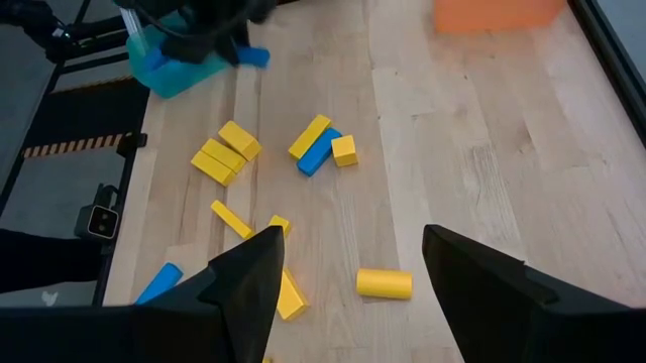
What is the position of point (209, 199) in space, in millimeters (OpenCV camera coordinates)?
(-172, 24, 489)

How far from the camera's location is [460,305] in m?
0.082

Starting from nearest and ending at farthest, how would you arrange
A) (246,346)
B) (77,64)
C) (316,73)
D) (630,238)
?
(246,346) < (630,238) < (316,73) < (77,64)

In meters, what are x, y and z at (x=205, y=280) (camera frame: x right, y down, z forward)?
(-0.024, 0.020, 0.067)

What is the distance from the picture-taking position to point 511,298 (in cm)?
6.4

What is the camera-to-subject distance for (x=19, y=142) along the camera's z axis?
76.50 inches

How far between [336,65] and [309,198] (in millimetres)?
238

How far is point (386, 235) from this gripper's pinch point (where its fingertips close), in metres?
0.309

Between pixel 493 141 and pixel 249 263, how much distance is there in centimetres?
43.0

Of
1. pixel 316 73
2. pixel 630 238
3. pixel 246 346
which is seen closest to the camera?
pixel 246 346

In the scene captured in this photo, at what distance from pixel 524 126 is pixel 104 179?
1.844 m

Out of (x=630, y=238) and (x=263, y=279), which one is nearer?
(x=263, y=279)

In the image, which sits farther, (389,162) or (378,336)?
(389,162)

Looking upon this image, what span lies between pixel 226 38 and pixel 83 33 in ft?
1.808

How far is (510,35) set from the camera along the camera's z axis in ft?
1.603

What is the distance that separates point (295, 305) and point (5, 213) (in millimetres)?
2134

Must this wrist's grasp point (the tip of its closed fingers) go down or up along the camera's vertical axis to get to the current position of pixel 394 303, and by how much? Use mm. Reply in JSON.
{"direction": "down", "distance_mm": 119}

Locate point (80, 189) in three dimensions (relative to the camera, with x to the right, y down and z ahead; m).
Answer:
(-1.254, 0.031, 1.663)

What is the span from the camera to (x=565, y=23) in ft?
1.557

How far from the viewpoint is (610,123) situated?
0.401 meters

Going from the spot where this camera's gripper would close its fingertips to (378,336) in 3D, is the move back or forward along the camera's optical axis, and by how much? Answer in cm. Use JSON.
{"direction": "forward", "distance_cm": 25.4}

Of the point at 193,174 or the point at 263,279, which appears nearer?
the point at 263,279

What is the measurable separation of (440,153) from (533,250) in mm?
157

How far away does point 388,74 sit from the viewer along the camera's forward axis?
509mm

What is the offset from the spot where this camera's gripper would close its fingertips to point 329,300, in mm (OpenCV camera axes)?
(-4, 123, 282)

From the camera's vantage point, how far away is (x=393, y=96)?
49.0 cm

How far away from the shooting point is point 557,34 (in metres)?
0.470
